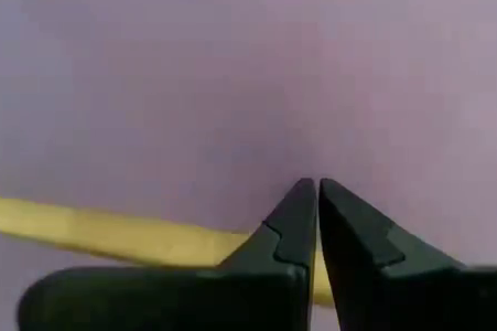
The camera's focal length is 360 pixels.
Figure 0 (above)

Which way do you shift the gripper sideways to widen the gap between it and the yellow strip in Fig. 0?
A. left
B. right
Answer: B.
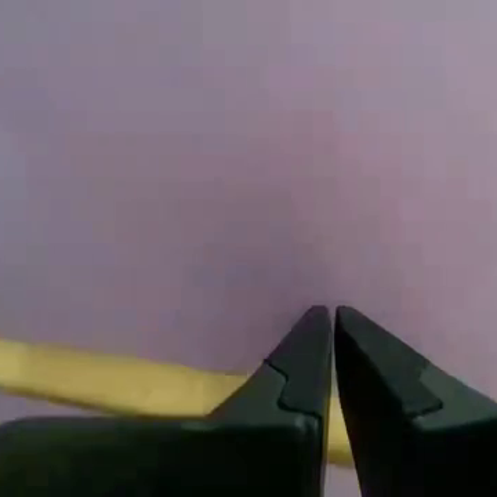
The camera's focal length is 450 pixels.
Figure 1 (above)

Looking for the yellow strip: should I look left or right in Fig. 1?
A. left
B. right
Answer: A.
